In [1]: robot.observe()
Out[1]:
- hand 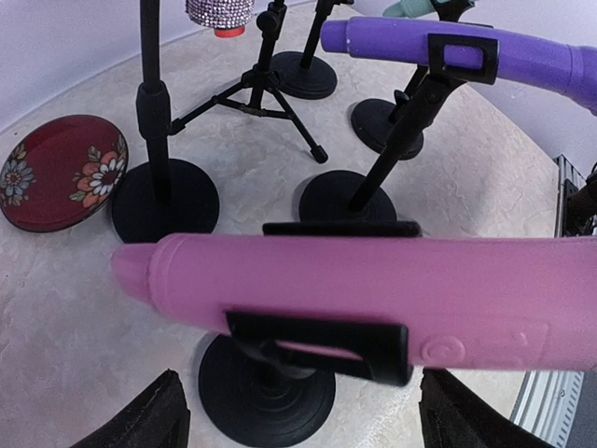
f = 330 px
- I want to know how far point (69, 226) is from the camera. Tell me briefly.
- Looks like 0.273 m.
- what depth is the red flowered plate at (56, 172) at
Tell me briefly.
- Close to 0.288 m.
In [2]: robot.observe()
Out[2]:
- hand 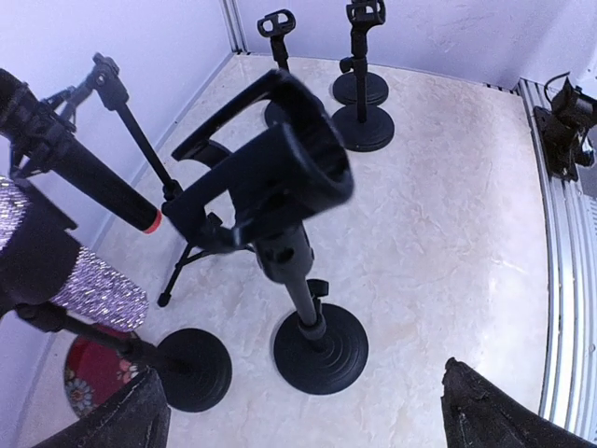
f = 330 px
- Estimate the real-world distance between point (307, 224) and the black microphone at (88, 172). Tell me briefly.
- Around 0.300 m, point to point.
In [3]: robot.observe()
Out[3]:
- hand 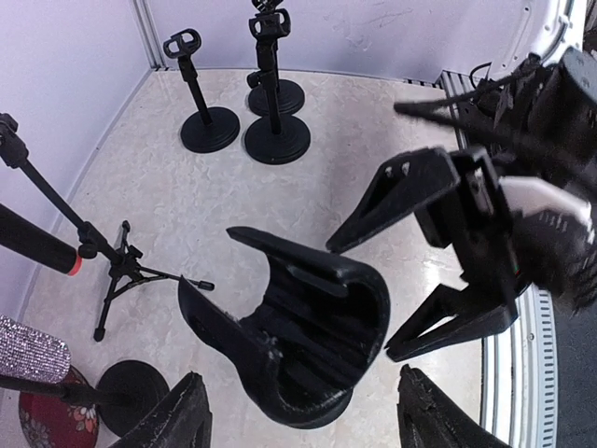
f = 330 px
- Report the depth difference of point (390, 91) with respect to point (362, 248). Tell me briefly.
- 0.185 m farther.
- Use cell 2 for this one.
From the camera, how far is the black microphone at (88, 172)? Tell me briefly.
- Looks like 0.256 m.
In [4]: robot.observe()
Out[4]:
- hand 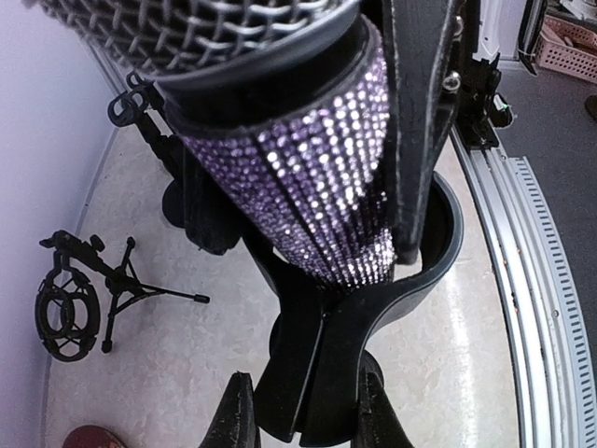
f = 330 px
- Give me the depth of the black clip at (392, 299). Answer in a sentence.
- I'd estimate 0.095 m.
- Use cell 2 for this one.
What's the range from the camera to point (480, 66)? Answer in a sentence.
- That's 0.645 m.
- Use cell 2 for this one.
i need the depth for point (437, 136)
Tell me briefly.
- Close to 0.537 m.
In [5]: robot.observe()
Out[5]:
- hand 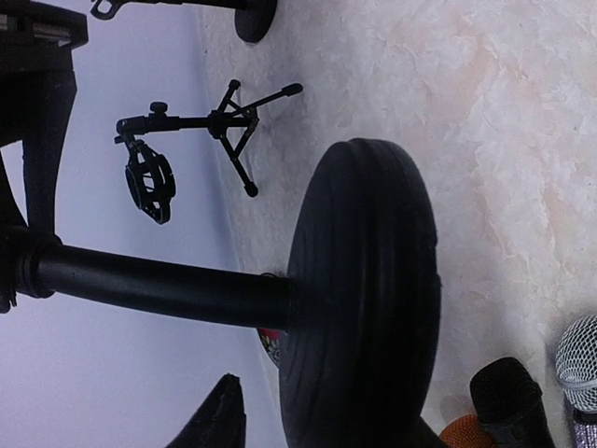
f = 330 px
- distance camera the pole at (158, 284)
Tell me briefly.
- Depth: 0.099 m.
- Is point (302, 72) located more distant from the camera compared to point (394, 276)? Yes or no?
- Yes
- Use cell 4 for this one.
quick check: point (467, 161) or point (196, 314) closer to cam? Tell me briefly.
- Point (196, 314), by the look of it.
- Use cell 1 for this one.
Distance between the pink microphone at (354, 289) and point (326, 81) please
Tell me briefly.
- Just about 0.457 m.
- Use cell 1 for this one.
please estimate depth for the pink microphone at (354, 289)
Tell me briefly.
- Estimated at 0.070 m.
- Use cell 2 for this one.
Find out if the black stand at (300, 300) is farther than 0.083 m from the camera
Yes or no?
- Yes
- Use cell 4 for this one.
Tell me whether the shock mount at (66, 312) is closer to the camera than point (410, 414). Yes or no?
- Yes
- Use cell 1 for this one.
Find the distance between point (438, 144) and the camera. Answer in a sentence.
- I'd say 0.486 m.
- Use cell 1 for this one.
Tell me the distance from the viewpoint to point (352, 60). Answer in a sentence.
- The depth is 0.552 m.
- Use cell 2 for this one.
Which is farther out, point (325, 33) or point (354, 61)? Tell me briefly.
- Looks like point (325, 33).
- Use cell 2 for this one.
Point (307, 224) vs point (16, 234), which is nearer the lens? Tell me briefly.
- Going with point (16, 234).
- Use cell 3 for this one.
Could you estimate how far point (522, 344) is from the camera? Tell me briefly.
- Approximately 0.371 m.
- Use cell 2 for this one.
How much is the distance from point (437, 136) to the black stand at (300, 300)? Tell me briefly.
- About 0.468 m, straight-line.
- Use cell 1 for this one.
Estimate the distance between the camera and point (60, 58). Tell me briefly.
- Around 0.328 m.
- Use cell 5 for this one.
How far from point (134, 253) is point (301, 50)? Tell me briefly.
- About 0.432 m apart.
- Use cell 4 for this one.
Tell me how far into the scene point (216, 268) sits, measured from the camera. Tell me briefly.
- Roughly 0.467 m from the viewpoint.
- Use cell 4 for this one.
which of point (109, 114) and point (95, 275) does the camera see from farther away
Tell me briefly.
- point (95, 275)
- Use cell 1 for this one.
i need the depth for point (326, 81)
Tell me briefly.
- 0.465 m, roughly.
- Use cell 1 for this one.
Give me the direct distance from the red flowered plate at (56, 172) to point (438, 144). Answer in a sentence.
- They're about 0.531 m apart.
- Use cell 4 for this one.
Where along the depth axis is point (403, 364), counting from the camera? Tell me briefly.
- Roughly 0.364 m.
